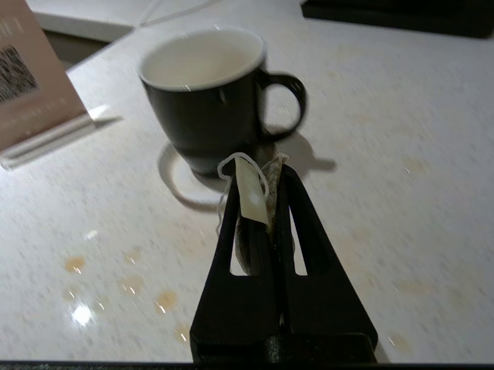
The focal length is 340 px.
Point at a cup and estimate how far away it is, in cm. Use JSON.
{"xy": [210, 98], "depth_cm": 21.2}
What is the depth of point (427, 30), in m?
0.391
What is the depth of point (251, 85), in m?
0.222
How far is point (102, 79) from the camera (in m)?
0.426
